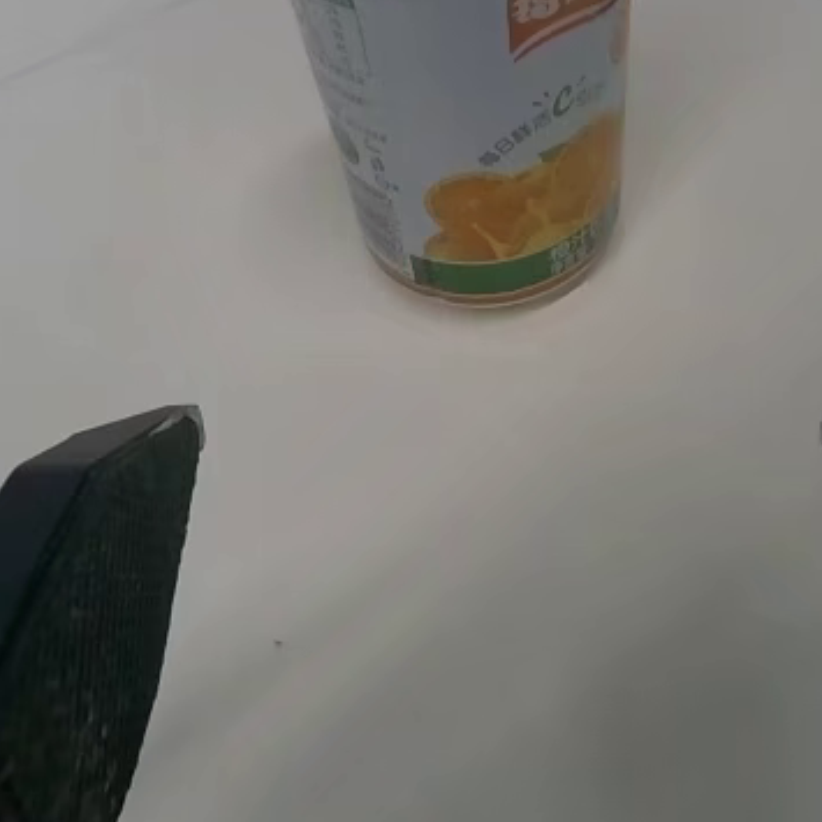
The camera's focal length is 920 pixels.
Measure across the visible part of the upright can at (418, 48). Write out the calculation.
Actual size ≈ 5.7 cm
Opposite edges: (306, 48), (626, 48)
Apparent size = 626 - 306 = 320 px
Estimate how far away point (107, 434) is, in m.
0.089
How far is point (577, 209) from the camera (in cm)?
18.6
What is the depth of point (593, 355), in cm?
20.7
